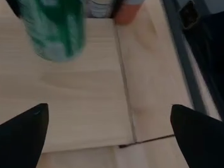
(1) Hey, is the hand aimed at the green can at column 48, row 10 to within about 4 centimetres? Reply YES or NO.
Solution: NO.
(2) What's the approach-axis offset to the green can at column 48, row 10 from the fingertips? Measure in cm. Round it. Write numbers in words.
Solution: Ten centimetres.
